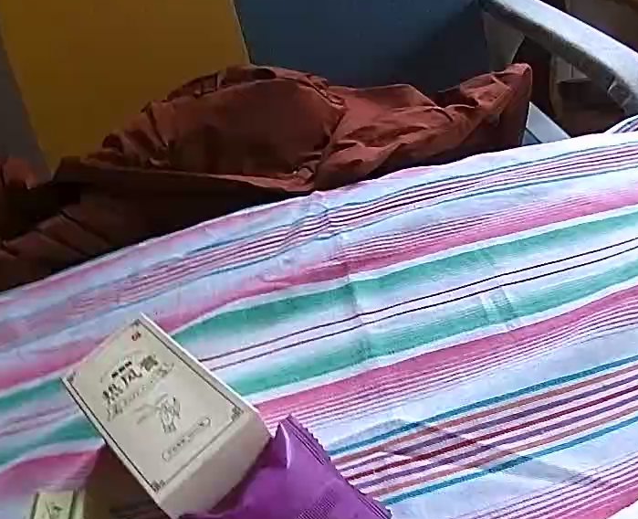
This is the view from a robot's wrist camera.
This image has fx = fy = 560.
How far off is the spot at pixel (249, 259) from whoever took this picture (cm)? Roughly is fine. 35 cm.
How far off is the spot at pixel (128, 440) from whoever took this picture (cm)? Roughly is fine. 20 cm.
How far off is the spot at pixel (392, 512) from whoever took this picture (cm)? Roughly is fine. 21 cm.
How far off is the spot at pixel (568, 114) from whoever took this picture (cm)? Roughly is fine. 117 cm.
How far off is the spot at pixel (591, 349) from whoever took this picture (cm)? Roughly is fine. 24 cm.
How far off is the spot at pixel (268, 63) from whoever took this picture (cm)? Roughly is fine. 83 cm.
